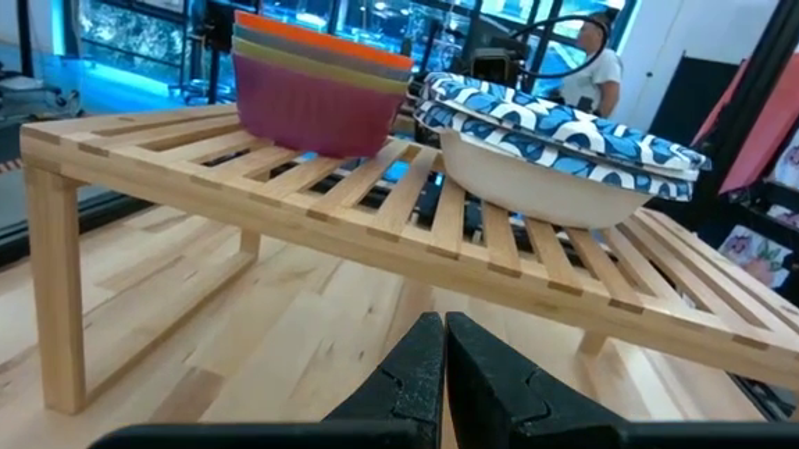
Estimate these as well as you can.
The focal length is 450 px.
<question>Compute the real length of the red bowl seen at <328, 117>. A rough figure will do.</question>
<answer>I make the red bowl seen at <328, 117> about 10 cm.</answer>
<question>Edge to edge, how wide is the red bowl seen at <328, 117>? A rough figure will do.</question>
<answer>Best guess: 5 cm.</answer>
